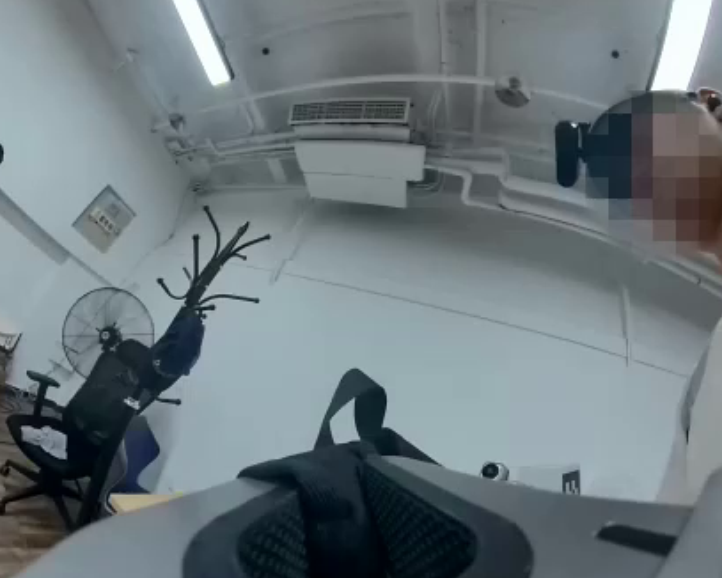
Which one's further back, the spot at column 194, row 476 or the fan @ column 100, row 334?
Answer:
The more distant is the fan @ column 100, row 334.
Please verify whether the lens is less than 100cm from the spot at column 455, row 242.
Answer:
No.
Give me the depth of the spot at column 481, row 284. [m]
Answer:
About 1.711m from the camera.
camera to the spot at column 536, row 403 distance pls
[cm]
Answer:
The spot at column 536, row 403 sits about 125.1cm away.
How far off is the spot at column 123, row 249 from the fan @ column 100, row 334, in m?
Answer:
Roughly 1.231m in a straight line.
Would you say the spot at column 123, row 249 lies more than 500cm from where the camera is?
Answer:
No.
